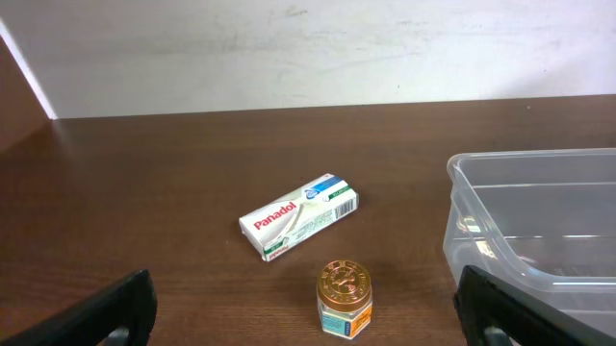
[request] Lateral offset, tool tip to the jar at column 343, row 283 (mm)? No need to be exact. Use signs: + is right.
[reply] +25
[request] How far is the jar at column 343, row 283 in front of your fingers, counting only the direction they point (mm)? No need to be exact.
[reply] 96
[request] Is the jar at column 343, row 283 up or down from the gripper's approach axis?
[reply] down
